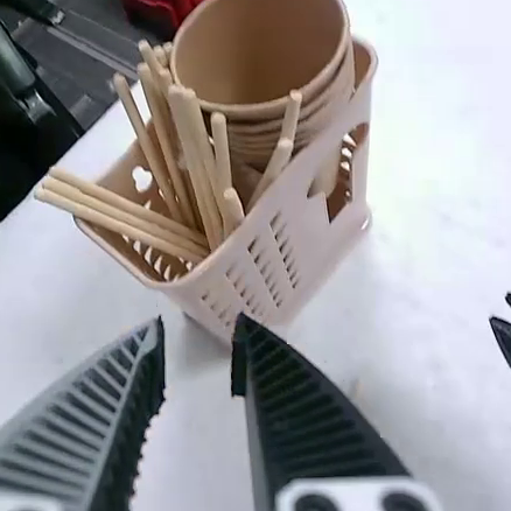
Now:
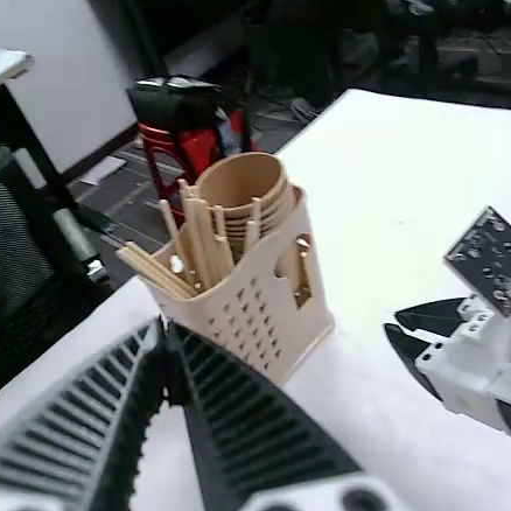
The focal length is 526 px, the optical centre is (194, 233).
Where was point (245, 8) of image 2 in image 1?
out of view
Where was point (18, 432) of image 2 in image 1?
on the gripper
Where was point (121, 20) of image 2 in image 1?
out of view
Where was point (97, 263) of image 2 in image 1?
[36, 96]
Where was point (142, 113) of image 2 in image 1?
out of view
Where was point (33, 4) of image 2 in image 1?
out of view
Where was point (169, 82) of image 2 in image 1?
out of view
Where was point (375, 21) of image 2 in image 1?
out of view
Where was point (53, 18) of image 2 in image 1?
out of view
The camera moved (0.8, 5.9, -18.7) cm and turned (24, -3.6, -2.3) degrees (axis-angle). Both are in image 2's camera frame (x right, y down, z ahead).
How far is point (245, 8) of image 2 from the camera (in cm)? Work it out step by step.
Match in image 1: out of view, so can't triangulate
Depth by eye ≈ 263.1 cm
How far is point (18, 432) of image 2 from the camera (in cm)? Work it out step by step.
Match in image 1: it moves with the camera, so can't triangulate
Depth by eye ≈ 9.1 cm
